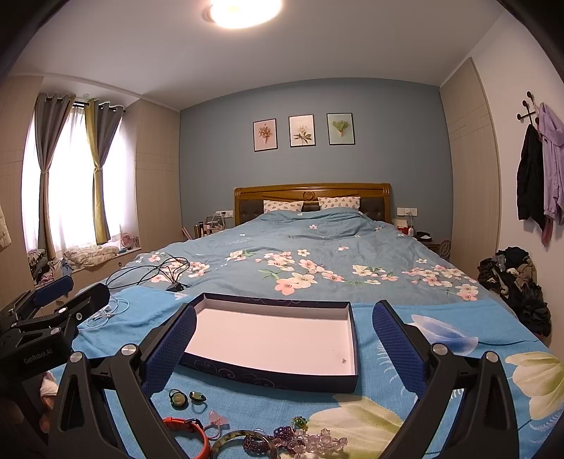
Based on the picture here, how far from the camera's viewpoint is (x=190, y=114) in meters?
2.538

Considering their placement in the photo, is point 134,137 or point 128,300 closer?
point 128,300

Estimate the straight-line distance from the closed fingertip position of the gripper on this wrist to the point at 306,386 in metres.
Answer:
0.150

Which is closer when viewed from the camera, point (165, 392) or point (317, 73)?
point (165, 392)

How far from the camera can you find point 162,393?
0.623 ft

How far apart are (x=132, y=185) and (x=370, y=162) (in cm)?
276.7

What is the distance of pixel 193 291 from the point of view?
0.651 metres

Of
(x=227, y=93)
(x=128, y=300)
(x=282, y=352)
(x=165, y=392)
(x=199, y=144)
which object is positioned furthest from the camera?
(x=199, y=144)

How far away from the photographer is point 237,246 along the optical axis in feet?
3.825

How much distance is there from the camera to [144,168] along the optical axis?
2.124 metres

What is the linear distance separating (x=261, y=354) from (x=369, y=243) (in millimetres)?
1134

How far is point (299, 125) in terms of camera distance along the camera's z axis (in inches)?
88.30

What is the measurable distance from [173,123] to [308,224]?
2.432m

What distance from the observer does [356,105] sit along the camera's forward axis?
2.022 meters

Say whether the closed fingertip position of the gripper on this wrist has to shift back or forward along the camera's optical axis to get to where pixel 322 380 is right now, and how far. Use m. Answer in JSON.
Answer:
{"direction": "forward", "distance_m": 0.072}

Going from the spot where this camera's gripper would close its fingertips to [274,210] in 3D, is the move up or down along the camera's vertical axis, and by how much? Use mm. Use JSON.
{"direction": "up", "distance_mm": 385}

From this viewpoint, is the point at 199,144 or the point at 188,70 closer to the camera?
the point at 188,70

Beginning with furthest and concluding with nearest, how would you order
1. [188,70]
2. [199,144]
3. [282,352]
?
[199,144], [188,70], [282,352]

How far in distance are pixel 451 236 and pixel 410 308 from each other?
2.465 meters

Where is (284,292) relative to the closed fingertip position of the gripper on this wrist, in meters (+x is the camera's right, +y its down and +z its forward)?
(0.002, 0.104, 0.492)

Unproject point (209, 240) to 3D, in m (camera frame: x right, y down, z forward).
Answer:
(-0.524, -0.026, 1.475)

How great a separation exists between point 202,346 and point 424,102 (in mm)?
3010

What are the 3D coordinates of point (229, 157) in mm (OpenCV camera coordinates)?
(-683, -1106, 2536)

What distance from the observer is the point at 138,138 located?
6.352ft

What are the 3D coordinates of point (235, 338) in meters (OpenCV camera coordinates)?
(-0.077, 0.152, 0.324)

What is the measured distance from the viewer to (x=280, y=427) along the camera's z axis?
0.512 feet

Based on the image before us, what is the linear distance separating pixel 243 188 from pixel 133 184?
1.383 m
